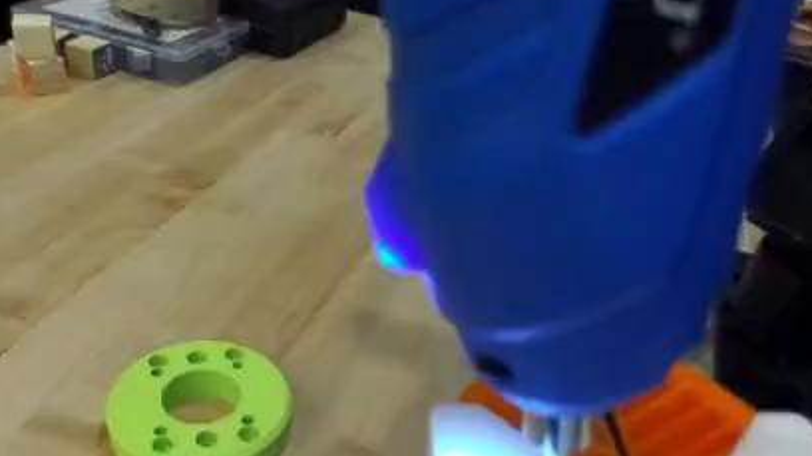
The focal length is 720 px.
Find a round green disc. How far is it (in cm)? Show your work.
Pixel: (190, 455)
Edge pixels: (106, 415), (289, 415)
Size in the image = 289 - 106 = 183 px
Actual size ≈ 8.5 cm
Depth = focal length × actual size / size in the image = 720 × 8.5 / 183 = 33.4 cm
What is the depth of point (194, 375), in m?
0.370
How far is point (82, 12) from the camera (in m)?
0.716
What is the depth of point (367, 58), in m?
0.825
